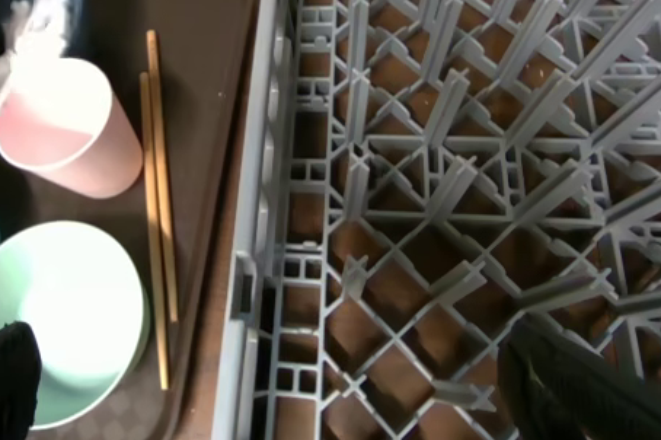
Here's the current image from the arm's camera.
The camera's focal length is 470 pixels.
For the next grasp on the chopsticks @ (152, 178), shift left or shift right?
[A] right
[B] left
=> B
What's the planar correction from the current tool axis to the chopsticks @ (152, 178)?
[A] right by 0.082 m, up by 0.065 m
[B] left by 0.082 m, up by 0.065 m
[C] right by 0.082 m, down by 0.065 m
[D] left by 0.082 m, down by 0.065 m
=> D
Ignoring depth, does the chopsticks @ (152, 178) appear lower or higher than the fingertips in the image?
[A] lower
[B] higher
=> B
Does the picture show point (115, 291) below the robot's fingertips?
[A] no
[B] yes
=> A
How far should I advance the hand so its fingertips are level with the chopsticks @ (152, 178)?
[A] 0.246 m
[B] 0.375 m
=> A
